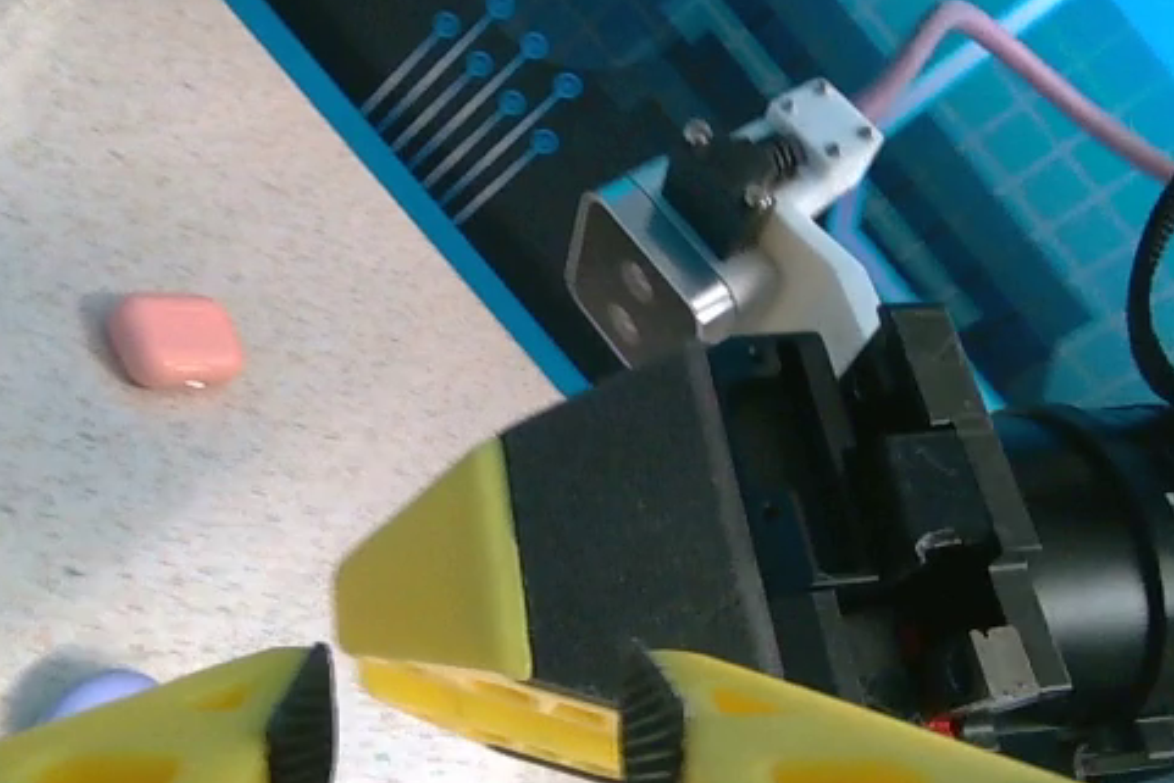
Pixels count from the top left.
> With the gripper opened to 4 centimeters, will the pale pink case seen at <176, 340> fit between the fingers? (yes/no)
No.
